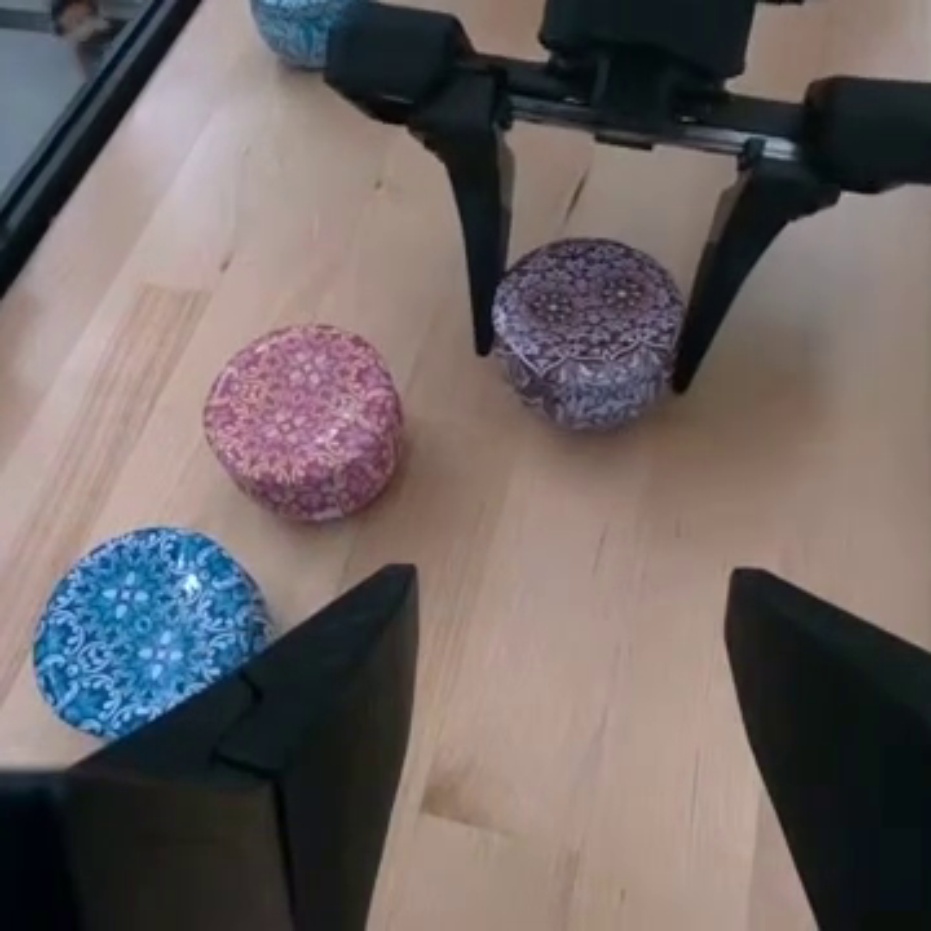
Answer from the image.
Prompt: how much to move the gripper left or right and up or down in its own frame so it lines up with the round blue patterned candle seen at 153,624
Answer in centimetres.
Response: Left: 10.9 centimetres, down: 7.1 centimetres.

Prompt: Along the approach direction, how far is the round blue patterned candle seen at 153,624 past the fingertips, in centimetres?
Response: 10.8 centimetres.

